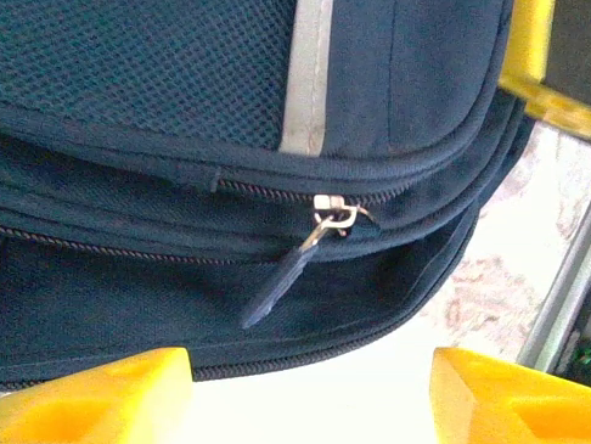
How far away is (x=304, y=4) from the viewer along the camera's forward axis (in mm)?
114

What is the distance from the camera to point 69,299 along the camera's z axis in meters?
0.126

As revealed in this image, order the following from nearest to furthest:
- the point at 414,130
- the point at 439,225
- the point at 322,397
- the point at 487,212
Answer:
1. the point at 414,130
2. the point at 439,225
3. the point at 322,397
4. the point at 487,212

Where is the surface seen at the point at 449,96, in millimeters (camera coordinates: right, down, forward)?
(41, -34, 126)

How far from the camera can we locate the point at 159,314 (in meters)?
0.133

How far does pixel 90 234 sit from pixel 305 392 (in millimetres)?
166

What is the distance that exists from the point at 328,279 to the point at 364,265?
0.53 inches

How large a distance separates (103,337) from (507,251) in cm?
31.5

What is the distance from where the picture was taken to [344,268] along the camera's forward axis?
15.6cm

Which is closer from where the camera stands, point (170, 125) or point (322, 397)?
point (170, 125)

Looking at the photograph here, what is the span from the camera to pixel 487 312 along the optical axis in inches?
13.24

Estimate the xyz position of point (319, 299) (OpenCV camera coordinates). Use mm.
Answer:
(7, 24, 151)

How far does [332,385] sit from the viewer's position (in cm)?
25.1

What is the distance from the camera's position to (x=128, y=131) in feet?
0.315

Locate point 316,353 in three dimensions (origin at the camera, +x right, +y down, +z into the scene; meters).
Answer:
(0.006, 0.039, 0.144)

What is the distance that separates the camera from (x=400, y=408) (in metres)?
0.277

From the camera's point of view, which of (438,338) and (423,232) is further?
(438,338)

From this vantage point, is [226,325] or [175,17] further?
[226,325]

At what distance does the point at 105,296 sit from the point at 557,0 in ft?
0.492

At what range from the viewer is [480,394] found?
7.1 cm

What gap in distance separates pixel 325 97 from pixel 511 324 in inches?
12.01

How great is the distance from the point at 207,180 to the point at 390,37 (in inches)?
2.53

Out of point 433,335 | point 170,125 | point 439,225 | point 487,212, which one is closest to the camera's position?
point 170,125
